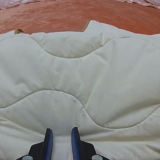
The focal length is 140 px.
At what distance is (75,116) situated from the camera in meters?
0.109

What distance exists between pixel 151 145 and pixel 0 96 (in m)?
0.141

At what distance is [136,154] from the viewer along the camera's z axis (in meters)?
0.087

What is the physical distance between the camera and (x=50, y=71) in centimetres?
12.4

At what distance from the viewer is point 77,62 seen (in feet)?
0.420

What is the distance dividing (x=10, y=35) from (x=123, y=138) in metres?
0.174

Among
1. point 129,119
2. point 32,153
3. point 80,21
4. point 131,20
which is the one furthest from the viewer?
point 131,20

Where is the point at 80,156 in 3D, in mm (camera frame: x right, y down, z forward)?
(1, 46, 74)

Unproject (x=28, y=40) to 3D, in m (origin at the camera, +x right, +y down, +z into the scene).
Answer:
(-0.057, -0.047, 0.144)

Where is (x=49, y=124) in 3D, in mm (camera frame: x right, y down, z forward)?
(-26, 37, 108)

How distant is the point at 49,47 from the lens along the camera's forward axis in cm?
13.7

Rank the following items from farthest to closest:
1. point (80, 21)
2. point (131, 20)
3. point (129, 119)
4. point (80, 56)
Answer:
point (131, 20) → point (80, 21) → point (80, 56) → point (129, 119)

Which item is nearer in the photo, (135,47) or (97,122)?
(97,122)

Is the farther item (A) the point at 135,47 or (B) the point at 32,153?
(A) the point at 135,47

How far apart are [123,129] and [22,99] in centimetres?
9.0

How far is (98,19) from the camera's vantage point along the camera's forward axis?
1.400 feet

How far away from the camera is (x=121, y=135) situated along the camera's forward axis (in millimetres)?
97

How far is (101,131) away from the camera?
102mm

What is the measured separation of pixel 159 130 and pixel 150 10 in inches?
37.96

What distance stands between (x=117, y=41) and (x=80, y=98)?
0.243 ft

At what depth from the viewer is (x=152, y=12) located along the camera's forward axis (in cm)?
69.0

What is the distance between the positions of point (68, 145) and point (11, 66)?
0.312 ft

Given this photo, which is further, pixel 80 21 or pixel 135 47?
pixel 80 21
